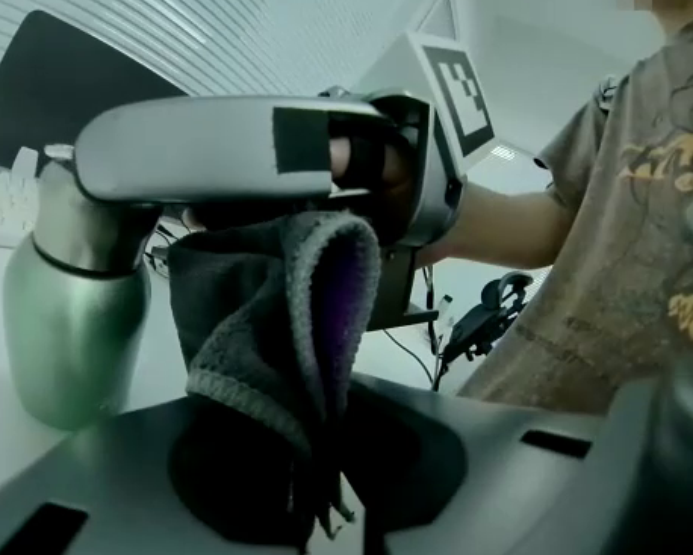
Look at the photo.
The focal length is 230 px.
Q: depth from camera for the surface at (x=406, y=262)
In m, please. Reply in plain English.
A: In this image, the depth of the surface at (x=406, y=262) is roughly 0.116 m.
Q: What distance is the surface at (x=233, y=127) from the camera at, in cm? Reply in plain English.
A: The distance from the camera to the surface at (x=233, y=127) is 4.7 cm.
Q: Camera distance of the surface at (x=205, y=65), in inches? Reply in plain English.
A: In this image, the depth of the surface at (x=205, y=65) is roughly 11.7 in.
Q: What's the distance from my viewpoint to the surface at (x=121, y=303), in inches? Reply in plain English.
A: The camera sees the surface at (x=121, y=303) at a depth of 2.6 in.
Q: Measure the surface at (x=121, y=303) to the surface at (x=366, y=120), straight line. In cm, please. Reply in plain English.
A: Taking depth into account, the surface at (x=121, y=303) and the surface at (x=366, y=120) are 11.9 cm apart.
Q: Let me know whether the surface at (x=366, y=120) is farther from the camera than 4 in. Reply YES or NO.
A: NO.
